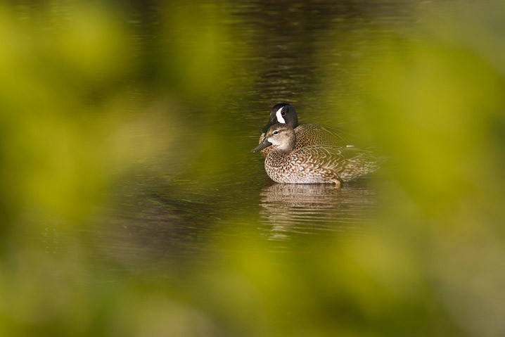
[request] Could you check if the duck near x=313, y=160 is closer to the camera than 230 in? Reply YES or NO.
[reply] YES
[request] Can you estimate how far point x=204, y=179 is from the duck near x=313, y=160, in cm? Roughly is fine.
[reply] Between the duck near x=313, y=160 and point x=204, y=179, the distance is 42 cm.
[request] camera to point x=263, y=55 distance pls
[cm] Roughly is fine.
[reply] The z-distance from the camera to point x=263, y=55 is 403 cm.
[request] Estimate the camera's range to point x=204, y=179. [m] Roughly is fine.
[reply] From the lens, point x=204, y=179 is about 3.02 m away.
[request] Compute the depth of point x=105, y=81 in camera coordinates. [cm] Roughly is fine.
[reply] Relative to the camera, point x=105, y=81 sits at a depth of 168 cm.
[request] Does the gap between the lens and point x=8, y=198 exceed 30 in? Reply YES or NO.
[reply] YES
